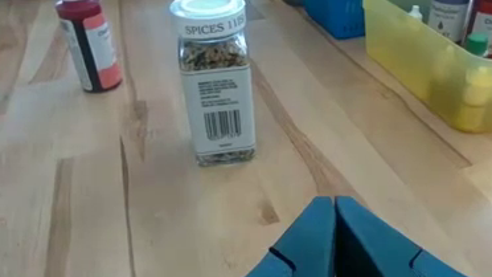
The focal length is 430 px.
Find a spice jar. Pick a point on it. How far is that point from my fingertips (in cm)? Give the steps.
Where the fingertips would meet: at (342, 222), depth ≈ 10.9 cm
Spice jar: at (210, 17), depth ≈ 24.1 cm
Ahead = object depth - fingertip depth = 24.1 - 10.9 = 13.2 cm
Right of the fingertips ≈ -6.1 cm
Down from the fingertips ≈ -9.2 cm
Total distance = sqrt(ahead^2 + right^2 + down^2) = sqrt(13.2^2 + (-6.1)^2 + (-9.2)^2) = 17.2 cm
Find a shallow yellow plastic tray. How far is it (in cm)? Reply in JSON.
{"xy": [486, 94], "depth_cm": 30.9}
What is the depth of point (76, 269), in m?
0.233
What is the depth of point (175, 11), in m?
0.243
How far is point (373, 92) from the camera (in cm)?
38.4
